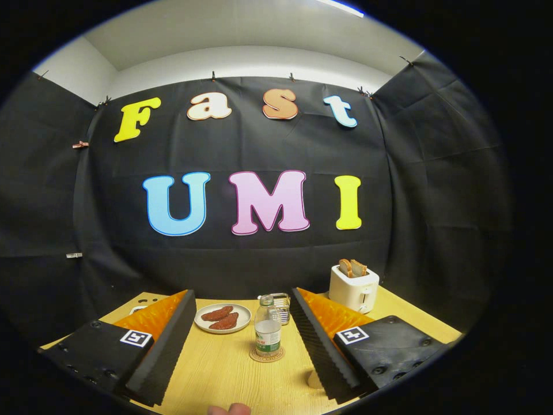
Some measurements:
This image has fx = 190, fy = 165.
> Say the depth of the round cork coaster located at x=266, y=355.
about 32.3 cm
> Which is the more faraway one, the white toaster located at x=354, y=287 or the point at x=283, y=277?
the point at x=283, y=277
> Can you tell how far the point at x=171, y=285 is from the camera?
about 70.4 cm
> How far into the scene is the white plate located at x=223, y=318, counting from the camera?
about 51.3 cm
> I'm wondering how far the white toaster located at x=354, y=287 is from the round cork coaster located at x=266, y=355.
about 33.4 cm
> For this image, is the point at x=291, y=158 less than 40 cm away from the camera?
no
